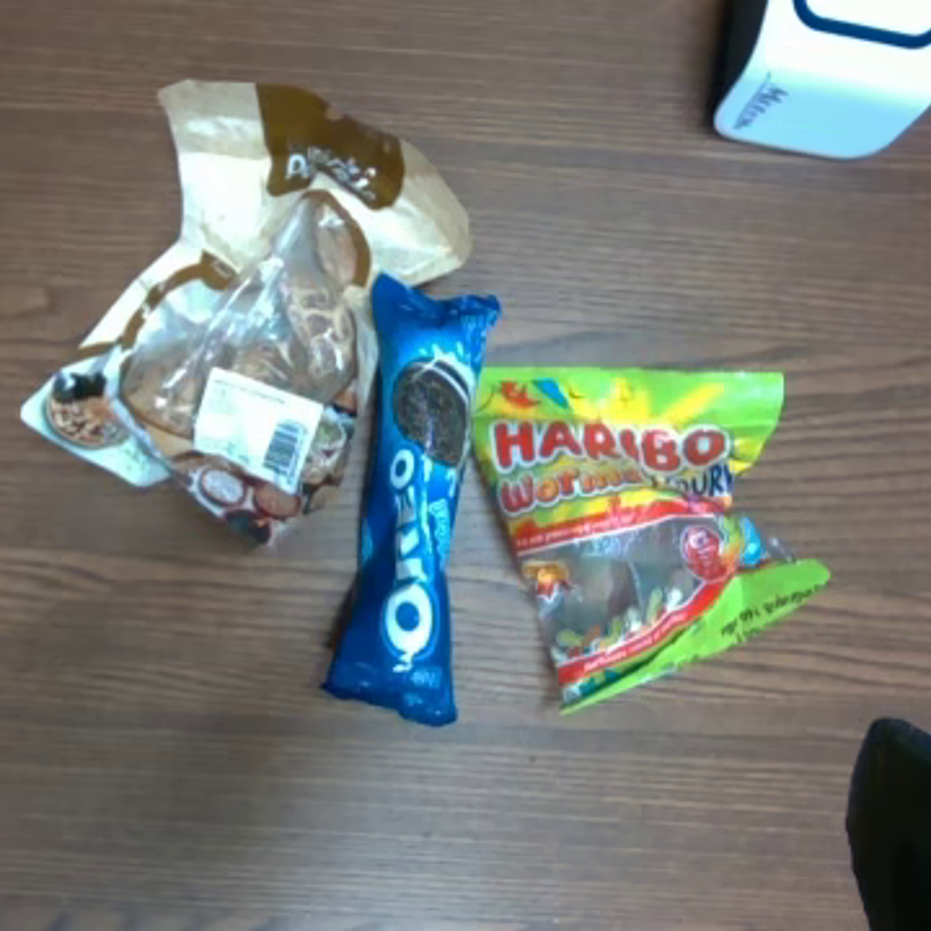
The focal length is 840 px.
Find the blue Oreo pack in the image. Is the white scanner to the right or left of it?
right
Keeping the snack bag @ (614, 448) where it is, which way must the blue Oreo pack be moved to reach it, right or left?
right
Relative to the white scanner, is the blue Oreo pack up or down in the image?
down
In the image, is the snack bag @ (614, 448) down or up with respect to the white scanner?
down
